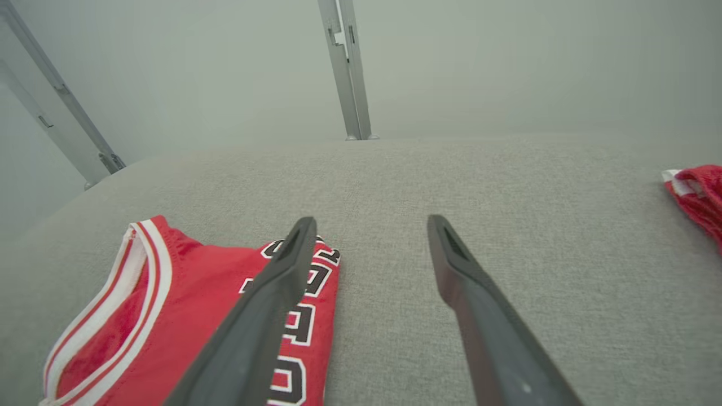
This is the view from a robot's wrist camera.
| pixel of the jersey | <185, 315> |
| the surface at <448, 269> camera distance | 8 cm |
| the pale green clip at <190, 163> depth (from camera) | Not in frame |
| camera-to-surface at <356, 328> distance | 20 cm |
